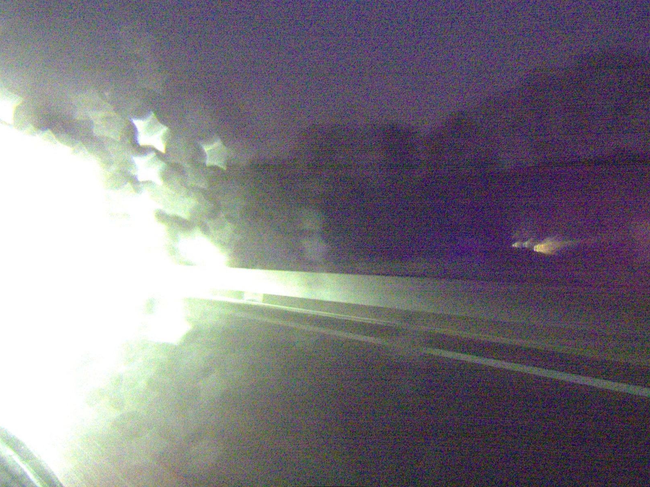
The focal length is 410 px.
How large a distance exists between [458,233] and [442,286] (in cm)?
2972

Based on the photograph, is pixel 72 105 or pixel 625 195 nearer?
pixel 72 105

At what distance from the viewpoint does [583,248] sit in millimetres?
27575

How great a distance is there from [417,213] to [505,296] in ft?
111

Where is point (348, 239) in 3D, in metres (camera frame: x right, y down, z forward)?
(2.57, -0.43, 44.06)

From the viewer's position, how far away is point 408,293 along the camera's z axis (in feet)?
24.6

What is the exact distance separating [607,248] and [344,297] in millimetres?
26025

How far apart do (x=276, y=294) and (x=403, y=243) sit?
29140 mm

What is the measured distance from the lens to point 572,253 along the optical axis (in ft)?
91.7

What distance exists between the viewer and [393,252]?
38.9m

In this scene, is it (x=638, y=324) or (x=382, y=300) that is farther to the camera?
(x=382, y=300)

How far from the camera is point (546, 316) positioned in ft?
19.2

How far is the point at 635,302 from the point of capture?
5.13m

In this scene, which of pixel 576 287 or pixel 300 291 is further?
pixel 300 291

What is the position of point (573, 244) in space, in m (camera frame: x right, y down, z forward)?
(17.77, 0.06, 28.41)

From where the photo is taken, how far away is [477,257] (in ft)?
106

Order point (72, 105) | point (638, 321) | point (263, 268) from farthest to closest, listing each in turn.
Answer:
point (263, 268) → point (638, 321) → point (72, 105)

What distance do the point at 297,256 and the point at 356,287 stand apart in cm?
3992

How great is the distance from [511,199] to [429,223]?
879 centimetres

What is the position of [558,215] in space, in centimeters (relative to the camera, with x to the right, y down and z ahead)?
(1751, -201, 2984)

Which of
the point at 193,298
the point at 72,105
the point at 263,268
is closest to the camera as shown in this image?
the point at 72,105

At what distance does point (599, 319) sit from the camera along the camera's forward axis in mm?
5373

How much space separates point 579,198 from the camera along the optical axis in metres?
28.0
